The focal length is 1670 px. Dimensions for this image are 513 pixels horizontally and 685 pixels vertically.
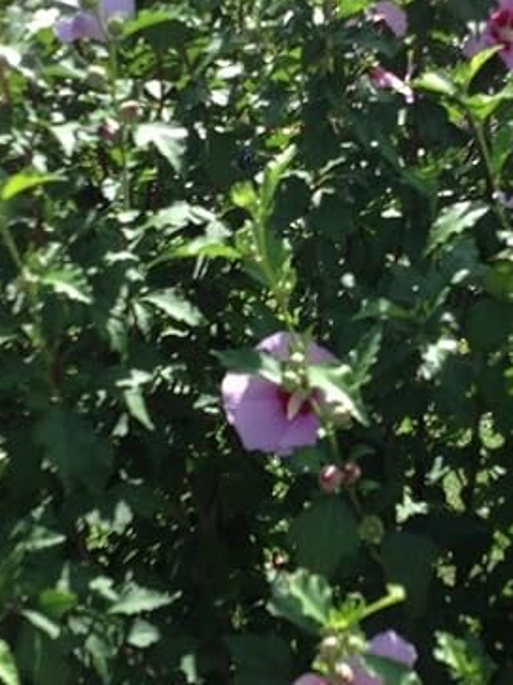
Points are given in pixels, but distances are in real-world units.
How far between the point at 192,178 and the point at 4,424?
0.36m

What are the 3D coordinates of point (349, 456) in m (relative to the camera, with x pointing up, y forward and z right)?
(-0.12, 1.76, 0.10)

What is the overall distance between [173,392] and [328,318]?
0.84 ft

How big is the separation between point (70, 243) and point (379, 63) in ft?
1.39

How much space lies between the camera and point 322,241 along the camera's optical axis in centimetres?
188

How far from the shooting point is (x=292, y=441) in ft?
5.36

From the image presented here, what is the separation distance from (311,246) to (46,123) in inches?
12.8

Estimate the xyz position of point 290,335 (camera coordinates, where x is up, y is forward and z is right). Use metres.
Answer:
(0.01, 1.62, 0.03)

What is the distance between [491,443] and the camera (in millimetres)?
2061

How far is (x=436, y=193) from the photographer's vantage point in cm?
179

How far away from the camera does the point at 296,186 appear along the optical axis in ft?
6.07

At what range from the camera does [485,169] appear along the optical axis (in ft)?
6.20

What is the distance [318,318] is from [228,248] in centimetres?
28

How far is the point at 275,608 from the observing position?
154 centimetres

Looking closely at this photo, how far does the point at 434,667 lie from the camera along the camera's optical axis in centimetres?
186

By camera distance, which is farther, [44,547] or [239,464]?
[239,464]

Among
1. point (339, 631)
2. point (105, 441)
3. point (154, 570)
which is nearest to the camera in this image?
point (339, 631)

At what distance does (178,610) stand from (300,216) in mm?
494

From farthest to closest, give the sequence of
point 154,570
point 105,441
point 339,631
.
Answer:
point 154,570, point 105,441, point 339,631

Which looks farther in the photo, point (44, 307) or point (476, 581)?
point (476, 581)

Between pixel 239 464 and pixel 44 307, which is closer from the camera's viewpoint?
pixel 44 307

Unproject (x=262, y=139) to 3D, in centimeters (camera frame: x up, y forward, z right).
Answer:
(24, 200, 1)

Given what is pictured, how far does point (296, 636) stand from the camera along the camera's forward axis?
6.44ft
